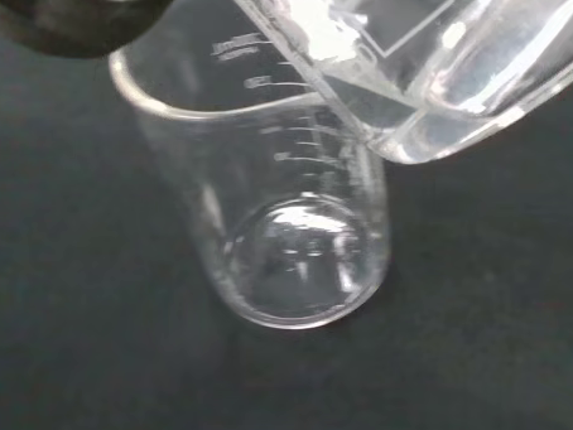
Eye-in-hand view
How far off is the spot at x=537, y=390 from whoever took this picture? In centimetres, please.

22.9 centimetres

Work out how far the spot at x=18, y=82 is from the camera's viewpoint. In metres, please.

0.370 metres

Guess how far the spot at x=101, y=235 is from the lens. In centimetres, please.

29.8 centimetres

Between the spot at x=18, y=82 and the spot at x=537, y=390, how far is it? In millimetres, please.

271 millimetres

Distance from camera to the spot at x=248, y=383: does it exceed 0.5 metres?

no

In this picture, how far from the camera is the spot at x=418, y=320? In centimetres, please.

25.0 centimetres

